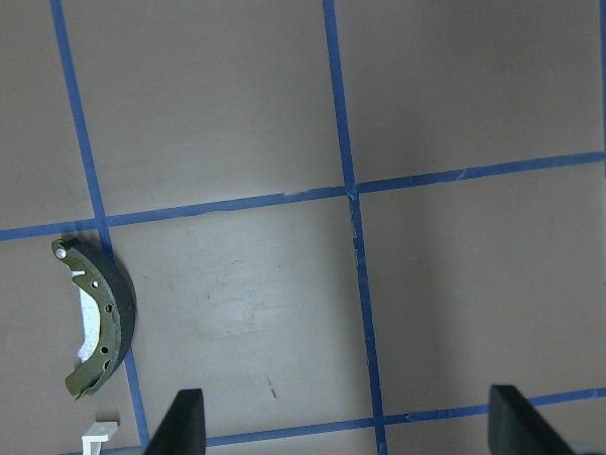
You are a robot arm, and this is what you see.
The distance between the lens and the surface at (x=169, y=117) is 43.3 centimetres.
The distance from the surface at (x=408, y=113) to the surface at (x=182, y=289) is 27.3 centimetres.
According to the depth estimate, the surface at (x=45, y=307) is 46.3 centimetres from the camera.
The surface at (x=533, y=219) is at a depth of 44.4 centimetres.
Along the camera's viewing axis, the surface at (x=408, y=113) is 43.0 centimetres out.
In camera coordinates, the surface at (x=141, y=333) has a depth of 46.6 centimetres.
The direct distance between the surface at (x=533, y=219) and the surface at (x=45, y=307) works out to 48.2 centimetres.
